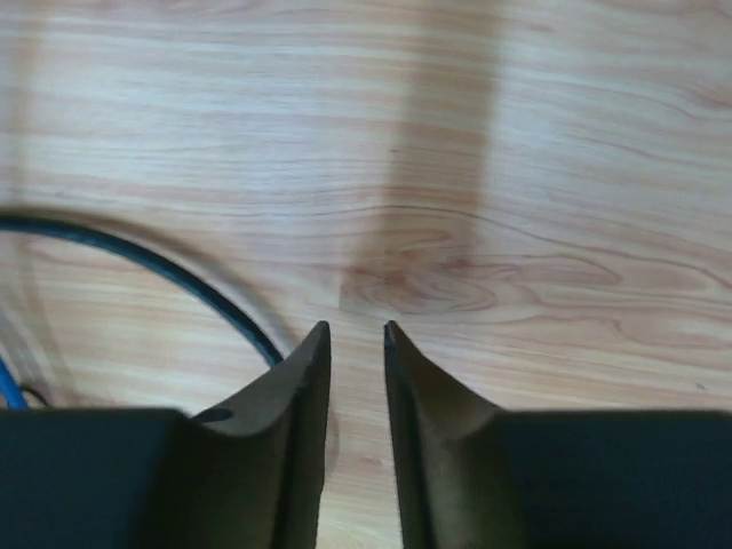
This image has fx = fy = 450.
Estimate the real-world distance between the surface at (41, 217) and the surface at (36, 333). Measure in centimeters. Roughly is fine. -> about 6 cm
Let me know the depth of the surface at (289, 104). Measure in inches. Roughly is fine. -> about 5 in
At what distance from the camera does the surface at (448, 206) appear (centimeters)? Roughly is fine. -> about 13 cm
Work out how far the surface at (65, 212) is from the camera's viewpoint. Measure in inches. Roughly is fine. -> about 6 in
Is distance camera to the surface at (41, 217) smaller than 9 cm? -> no
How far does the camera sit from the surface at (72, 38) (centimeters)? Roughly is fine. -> about 12 cm
